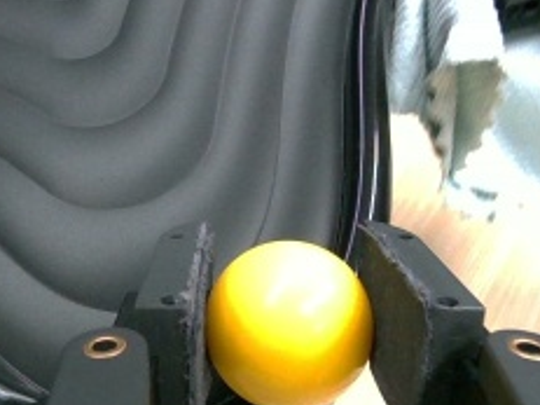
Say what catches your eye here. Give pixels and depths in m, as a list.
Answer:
- yellow ball knob [288, 326]: 0.082 m

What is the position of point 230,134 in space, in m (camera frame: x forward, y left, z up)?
(0.160, 0.013, 0.021)

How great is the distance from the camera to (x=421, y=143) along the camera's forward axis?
43.6cm

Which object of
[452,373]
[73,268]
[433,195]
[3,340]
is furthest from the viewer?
[433,195]

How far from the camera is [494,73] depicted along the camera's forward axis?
0.141 metres

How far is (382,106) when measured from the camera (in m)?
0.155

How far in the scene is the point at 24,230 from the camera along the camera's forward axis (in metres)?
0.122

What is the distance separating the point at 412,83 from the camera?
0.568 ft

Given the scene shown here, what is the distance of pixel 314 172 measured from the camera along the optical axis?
151mm

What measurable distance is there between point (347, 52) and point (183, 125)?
5.9cm

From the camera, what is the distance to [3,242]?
11.8 centimetres

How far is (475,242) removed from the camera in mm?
341

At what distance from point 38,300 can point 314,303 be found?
6.3 cm

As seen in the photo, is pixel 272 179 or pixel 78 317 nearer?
pixel 78 317

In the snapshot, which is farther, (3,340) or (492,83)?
(492,83)

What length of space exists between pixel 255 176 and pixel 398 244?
6.9 centimetres

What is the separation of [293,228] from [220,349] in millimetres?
59

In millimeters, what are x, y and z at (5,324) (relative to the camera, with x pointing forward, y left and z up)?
(99, 54, -25)
